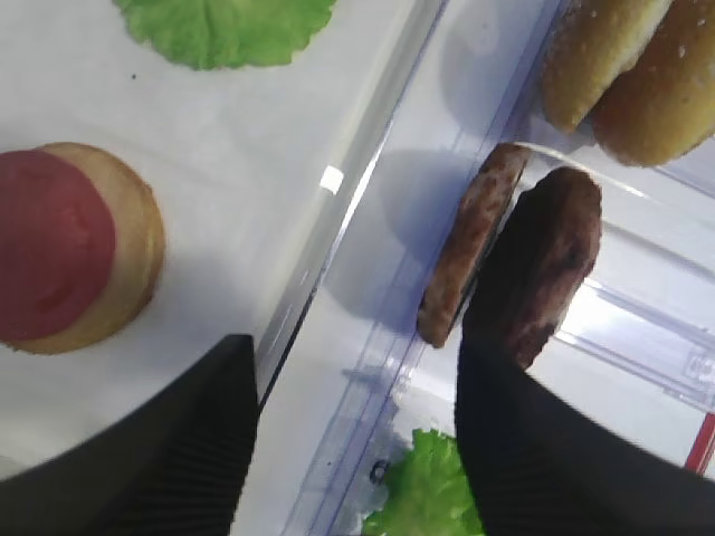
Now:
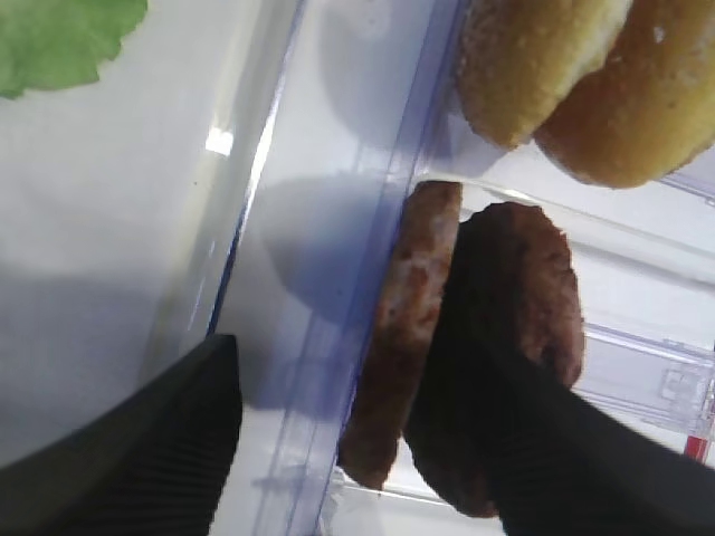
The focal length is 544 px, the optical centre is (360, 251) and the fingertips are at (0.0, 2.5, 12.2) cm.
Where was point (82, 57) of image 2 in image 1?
[283, 45]
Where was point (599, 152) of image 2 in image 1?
[634, 137]
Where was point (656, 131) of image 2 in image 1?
[673, 119]
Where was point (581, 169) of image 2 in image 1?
[622, 150]
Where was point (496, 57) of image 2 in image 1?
[566, 60]
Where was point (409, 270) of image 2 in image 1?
[486, 179]
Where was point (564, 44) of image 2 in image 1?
[610, 49]
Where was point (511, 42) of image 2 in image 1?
[576, 48]
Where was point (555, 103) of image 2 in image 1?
[602, 91]
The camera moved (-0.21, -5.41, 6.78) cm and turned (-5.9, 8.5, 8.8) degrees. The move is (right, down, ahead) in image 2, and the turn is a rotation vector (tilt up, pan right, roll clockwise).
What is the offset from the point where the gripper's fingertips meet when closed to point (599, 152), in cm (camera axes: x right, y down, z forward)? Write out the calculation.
Match in image 1: (634, 137)
Lens distortion: small
With the camera's turn undone = (634, 137) rotated by (5.9, -8.5, -8.8) degrees = (522, 52)
Disparity in y = 52 - 152 = -100 px
Pixels from centre = 52 - 251 = -199 px
Depth = (focal length · move down - pixels from centre · move ahead) / disparity = (544 · (-5.41) - (-199) · 6.78) / (-100) = (-2943.04 - (-1349.22)) / (-100) = -1593.82 / (-100) = 15.9 cm
Right of the camera = (x - centre x) · depth / focal length = (599 - 360) · 15.9 / 544 = 7.0 cm
Down from the camera = (y - centre y) · depth / focal length = (152 - 251) · 15.9 / 544 = -2.9 cm
From the fingertips = (right, down, depth) - fingertips = (7.0, -2.9, 15.9) - (0.0, 2.5, 12.2) = (7.0, -5.4, 3.7) cm
Between the fingers? no
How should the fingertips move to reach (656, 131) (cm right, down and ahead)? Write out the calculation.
Match in image 1: (673, 119)
Lens distortion: small
With the camera's turn undone = (673, 119) rotated by (5.9, -8.5, -8.8) degrees = (555, 30)
Disparity in x = 555 - 656 = -101 px
Pixels from centre = 555 - 360 = 195 px
Depth = (focal length · move right - pixels from centre · move ahead) / disparity = (544 · (-0.21) - 195 · 6.78) / (-101) = (-114.24 - 1322.1) / (-101) = -1436.34 / (-101) = 14.2 cm
Right of the camera = (x - centre x) · depth / focal length = (656 - 360) · 14.2 / 544 = 7.7 cm
Down from the camera = (y - centre y) · depth / focal length = (131 - 251) · 14.2 / 544 = -3.1 cm
From the fingertips = (right, down, depth) - fingertips = (7.7, -3.1, 14.2) - (0.0, 2.5, 12.2) = (7.7, -5.6, 2.0) cm
Between the fingers? no
